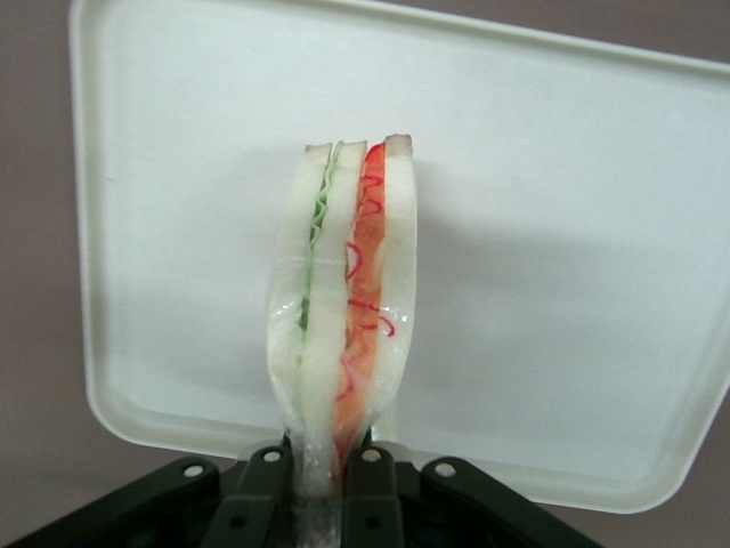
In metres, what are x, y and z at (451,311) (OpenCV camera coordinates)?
(0.048, 0.018, 0.258)

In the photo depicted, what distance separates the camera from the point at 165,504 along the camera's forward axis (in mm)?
98

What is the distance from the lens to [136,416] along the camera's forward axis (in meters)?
0.285

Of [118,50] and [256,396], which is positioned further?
[256,396]

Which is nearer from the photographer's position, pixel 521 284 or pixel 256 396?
pixel 521 284

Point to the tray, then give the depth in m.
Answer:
[570,228], 0.242 m

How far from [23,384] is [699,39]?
0.429 m

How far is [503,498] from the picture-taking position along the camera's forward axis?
0.324ft

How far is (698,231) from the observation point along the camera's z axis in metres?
0.240

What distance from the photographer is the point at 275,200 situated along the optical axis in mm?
242

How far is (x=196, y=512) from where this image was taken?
0.342 feet

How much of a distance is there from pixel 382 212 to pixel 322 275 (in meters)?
0.030

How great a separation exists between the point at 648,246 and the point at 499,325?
9.2cm

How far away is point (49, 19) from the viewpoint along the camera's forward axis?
0.218 meters

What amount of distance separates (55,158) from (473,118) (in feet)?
0.739

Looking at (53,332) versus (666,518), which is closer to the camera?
(53,332)

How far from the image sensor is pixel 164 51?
8.67 inches

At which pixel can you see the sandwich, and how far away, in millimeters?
[343,297], 129 millimeters

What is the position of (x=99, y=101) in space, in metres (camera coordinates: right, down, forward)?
(-0.139, -0.093, 0.227)
